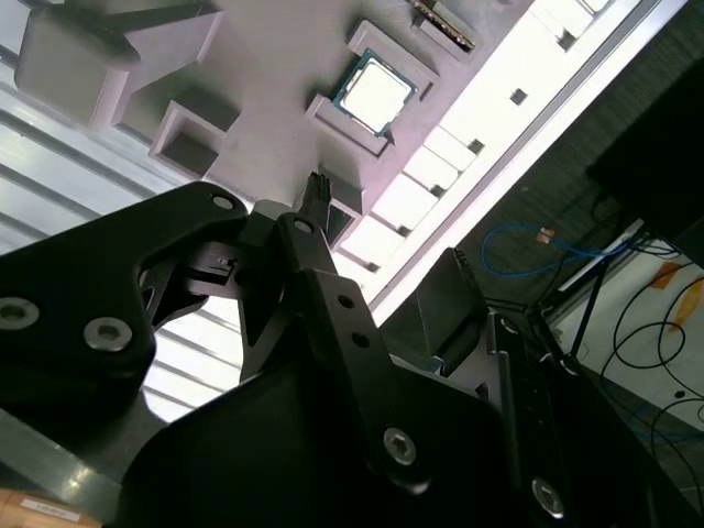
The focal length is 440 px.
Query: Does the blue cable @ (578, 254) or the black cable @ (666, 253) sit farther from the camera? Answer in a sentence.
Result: Of the blue cable @ (578, 254) and the black cable @ (666, 253), the camera is farther from the blue cable.
